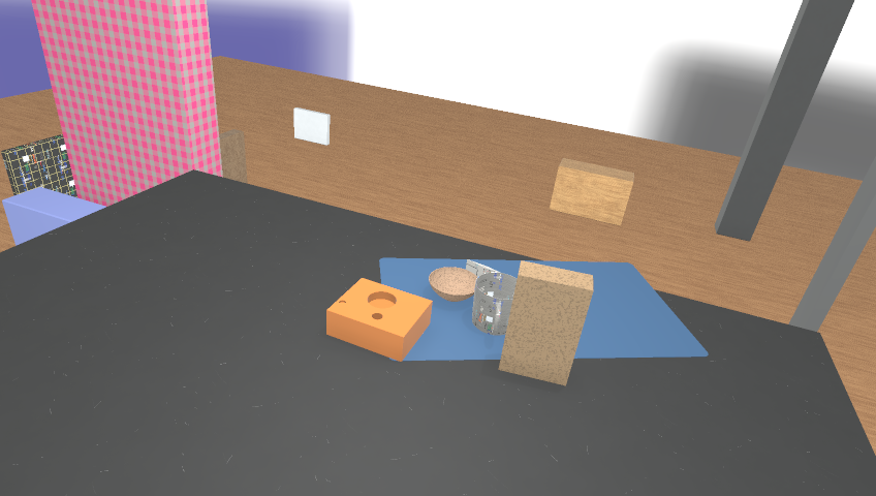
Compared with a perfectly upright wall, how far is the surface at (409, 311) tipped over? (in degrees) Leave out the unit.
90

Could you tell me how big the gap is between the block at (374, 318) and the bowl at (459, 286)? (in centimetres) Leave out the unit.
6

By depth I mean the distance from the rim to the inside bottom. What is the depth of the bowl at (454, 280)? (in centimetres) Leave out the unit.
4

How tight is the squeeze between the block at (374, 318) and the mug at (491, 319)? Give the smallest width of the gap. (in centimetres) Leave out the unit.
8

